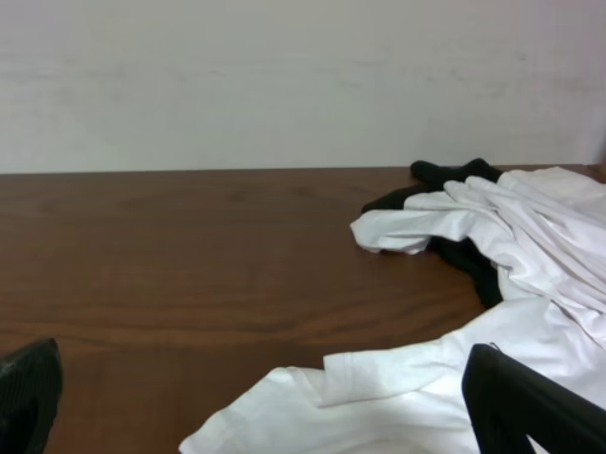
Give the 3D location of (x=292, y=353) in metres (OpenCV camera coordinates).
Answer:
(-0.009, 0.097, 0.314)

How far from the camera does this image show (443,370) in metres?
0.292

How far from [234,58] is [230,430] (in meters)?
0.440

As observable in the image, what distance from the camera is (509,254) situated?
1.226 ft

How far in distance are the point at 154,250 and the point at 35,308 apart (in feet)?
0.401

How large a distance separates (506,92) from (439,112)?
0.094m

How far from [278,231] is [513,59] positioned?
0.402 metres

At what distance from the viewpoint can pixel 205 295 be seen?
362mm

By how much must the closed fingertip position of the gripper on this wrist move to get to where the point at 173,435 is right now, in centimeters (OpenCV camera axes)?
(-7.1, 9.7, 15.5)

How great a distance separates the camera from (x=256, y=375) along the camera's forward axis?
294 mm

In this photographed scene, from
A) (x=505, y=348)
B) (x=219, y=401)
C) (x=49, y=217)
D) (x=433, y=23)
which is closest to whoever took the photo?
(x=219, y=401)

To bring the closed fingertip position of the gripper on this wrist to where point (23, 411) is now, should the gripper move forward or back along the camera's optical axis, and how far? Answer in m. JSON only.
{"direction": "back", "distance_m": 0.017}

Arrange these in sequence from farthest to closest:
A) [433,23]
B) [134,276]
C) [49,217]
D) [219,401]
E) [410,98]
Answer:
[410,98] → [433,23] → [49,217] → [134,276] → [219,401]

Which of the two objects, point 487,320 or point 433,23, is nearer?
point 487,320

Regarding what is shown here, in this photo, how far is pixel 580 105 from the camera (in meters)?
0.625

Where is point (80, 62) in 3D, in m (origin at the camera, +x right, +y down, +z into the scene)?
(-0.285, -0.211, 0.496)

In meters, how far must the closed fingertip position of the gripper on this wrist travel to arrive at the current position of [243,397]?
0.197

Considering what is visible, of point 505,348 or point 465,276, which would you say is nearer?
point 505,348

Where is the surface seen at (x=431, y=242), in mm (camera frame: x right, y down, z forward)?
(136, 17, 453)

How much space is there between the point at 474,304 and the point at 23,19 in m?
0.591

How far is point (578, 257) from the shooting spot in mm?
376

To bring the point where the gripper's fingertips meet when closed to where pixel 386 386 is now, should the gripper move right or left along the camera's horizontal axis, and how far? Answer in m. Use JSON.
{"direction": "right", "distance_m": 0.066}

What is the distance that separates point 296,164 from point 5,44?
40.8 cm

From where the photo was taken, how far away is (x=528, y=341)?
1.012 feet

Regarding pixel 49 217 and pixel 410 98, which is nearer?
pixel 49 217

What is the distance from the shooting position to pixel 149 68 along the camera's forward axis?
0.512m

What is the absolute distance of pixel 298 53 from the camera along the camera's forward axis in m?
0.531
